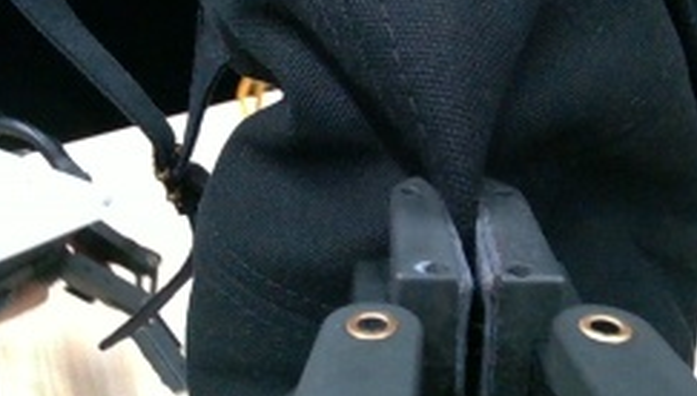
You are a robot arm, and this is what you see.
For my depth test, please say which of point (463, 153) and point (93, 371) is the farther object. point (93, 371)
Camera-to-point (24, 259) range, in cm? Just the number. 28.9
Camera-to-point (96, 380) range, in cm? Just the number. 41.5
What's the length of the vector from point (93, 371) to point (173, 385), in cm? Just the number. 12.1
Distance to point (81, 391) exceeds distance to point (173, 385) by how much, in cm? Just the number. 8.1
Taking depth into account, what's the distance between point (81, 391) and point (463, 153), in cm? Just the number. 38.7
